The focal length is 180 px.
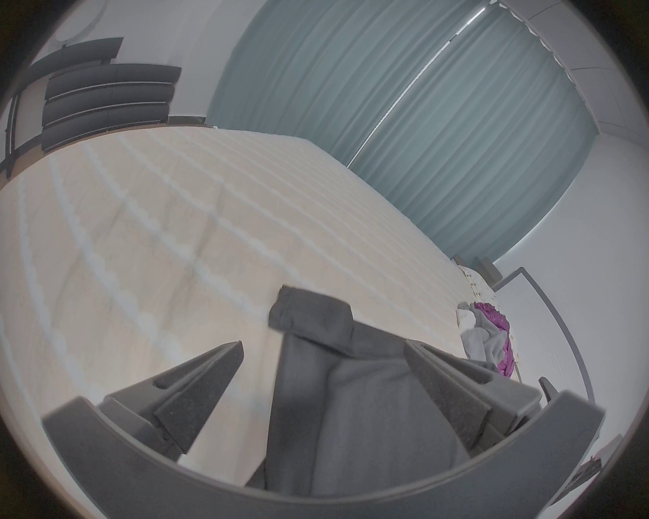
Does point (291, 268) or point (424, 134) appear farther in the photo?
point (424, 134)

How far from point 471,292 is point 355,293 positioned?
1.111 m

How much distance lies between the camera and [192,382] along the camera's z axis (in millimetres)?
48

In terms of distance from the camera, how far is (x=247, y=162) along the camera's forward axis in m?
0.365

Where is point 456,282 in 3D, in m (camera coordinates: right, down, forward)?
(0.716, 0.126, 0.804)

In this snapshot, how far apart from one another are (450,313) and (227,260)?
61.6 cm

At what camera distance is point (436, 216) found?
1.327 m

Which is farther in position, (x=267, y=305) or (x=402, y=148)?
(x=402, y=148)

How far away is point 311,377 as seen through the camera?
0.470 feet

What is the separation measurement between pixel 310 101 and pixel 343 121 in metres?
0.332

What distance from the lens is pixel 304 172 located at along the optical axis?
526mm

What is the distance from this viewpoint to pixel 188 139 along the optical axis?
29.5 centimetres

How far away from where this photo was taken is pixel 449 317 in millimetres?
447

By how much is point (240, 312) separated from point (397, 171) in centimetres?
148.1

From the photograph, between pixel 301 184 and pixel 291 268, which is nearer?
pixel 291 268

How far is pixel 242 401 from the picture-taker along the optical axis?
0.108 metres

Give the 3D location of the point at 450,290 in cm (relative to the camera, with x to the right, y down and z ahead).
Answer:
(52.2, 12.9, 62.4)

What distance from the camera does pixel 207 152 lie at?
0.303 m

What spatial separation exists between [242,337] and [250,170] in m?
0.351

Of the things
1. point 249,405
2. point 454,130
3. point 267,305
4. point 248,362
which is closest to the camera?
point 249,405

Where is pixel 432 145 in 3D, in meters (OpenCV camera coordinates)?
(0.829, -0.867, 1.054)

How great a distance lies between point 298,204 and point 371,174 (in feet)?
3.953

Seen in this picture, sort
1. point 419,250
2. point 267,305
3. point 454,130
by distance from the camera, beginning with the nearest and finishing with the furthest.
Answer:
point 267,305 < point 419,250 < point 454,130
